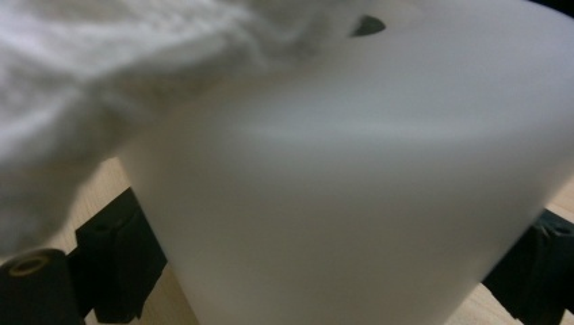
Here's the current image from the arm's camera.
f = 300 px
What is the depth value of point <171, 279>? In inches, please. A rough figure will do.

Approx. 5 inches.

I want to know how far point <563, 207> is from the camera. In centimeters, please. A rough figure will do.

Approx. 17 centimeters.

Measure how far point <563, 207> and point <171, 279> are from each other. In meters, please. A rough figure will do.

Approx. 0.22 meters.

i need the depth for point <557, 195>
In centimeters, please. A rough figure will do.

Approx. 18 centimeters.

